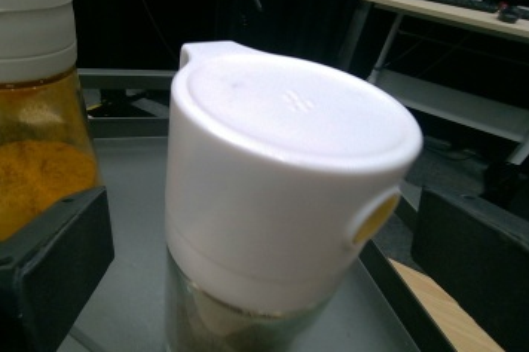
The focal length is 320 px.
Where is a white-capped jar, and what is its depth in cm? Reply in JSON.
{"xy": [281, 196], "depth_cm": 6.6}
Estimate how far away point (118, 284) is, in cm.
18.1
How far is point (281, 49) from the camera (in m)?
2.126
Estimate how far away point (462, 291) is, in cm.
7.6
